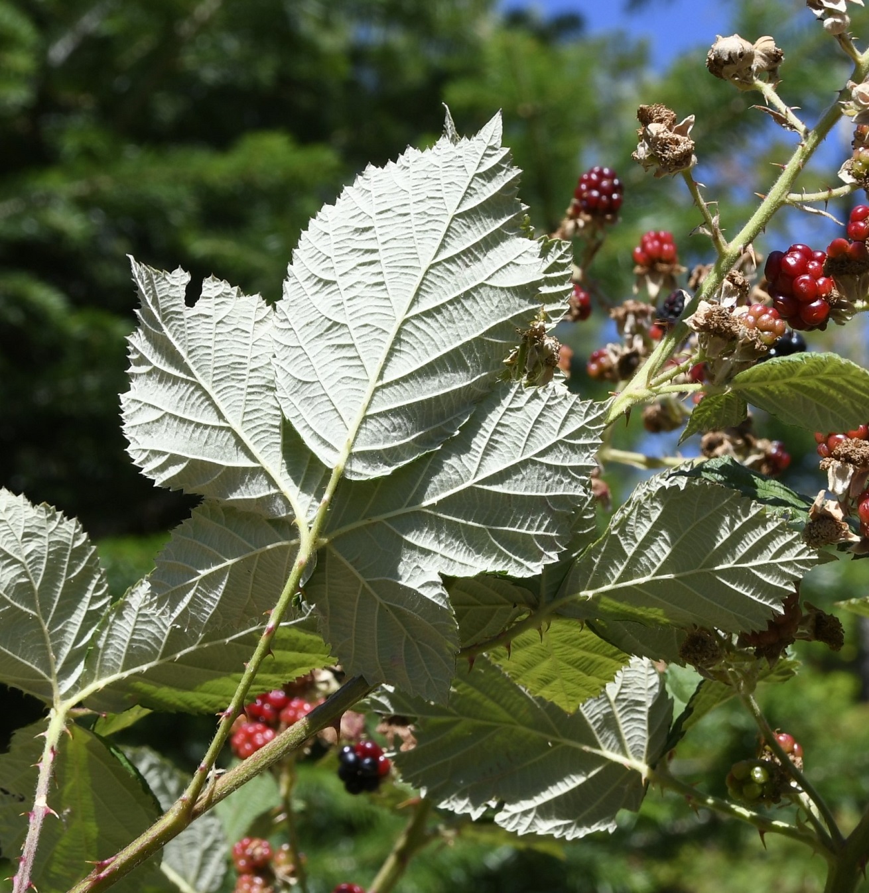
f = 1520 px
camera to the dried flower head at pixel (744, 59) distance pls
Measure in inches. Format: JSON
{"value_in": 13.3}
Looking at this photo, what's the depth of the green stem at pixel (734, 810) in inches? Format: JSON
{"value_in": 13.5}
depth of the spot at (781, 549)
Measure in inches. Format: JSON
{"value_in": 11.5}
Work out how far the green stem at pixel (734, 810) is from the dried flower head at pixel (744, 59). Measure in inches. Format: JSON
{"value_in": 6.6}
